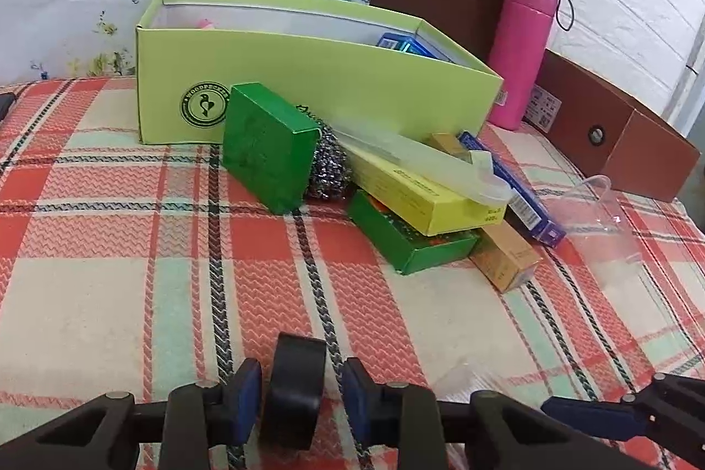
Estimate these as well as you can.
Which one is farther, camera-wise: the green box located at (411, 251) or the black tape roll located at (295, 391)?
green box
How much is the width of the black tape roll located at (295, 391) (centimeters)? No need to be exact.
2
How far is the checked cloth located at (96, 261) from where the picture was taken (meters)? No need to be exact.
0.19
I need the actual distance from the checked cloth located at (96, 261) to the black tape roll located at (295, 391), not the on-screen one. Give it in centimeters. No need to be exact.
13
